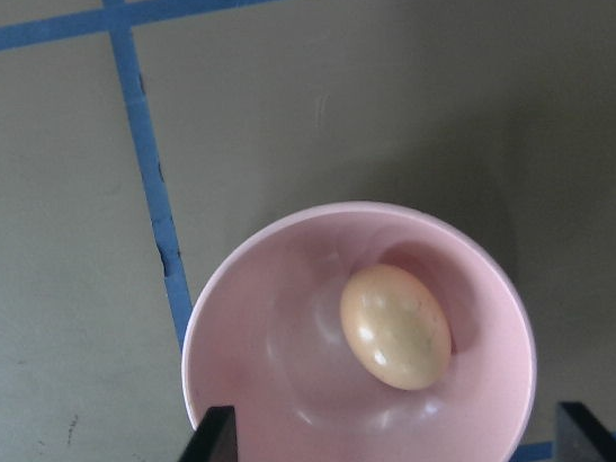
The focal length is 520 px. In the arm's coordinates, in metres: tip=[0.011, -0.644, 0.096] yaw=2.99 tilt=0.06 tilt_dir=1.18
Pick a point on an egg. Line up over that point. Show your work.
Egg: at (395, 327)
Going straight down, the gripper lands at: (383, 349)
Error right in the picture ≈ 0.006 m
Error up in the picture ≈ 0.009 m
Picture right, in the arm's axes = (cos(yaw), sin(yaw)) = (cos(2.99), sin(2.99)) = (-0.989, 0.151)
Picture up, in the arm's axes = (-sin(yaw), cos(yaw)) = (-0.151, -0.989)
Move = error right × picture right + error up × picture up = 0.006 × (-0.989, 0.151) + 0.009 × (-0.151, -0.989) = (-0.007, -0.008) m
Target = tip + move = (0.011, -0.644) + (-0.007, -0.008) = (0.004, -0.652) m
Distance to move = √((-0.007)² + (-0.008)²) = 0.011 m
Lined up before the move (within 0.02 m)? 0.011 < 0.02, so yes
